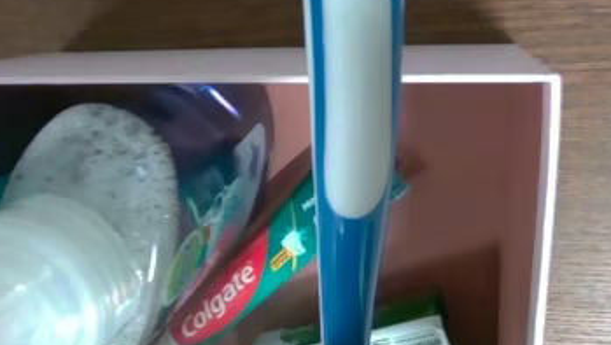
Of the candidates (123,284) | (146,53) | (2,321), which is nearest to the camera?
(2,321)

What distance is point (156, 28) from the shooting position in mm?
238

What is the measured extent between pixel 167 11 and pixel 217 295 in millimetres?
120

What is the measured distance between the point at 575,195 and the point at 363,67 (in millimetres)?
185

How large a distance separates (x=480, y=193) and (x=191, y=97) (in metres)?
0.12

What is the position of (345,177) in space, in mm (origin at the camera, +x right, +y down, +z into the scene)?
(5, 1, 69)

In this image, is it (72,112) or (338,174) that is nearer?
(338,174)

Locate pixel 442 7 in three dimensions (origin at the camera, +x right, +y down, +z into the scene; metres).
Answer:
(0.051, -0.061, 0.210)

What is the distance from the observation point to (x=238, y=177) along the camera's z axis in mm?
195

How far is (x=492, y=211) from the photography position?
0.737 feet

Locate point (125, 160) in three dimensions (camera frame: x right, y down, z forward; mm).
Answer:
(-45, -3, 144)

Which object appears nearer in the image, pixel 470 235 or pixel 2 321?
pixel 2 321

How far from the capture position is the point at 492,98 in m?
0.21

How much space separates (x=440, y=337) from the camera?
0.718 ft

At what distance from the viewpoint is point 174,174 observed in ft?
0.50

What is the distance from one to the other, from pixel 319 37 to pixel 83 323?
98mm

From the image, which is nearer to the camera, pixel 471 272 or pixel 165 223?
pixel 165 223

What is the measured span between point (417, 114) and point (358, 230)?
0.517 feet

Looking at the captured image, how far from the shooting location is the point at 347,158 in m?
0.07

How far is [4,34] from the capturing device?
10.06 inches

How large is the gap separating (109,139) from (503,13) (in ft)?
0.48

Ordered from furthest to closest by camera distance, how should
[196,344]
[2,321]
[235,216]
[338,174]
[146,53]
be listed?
[196,344] > [146,53] > [235,216] > [2,321] > [338,174]

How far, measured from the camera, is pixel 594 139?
21.0cm
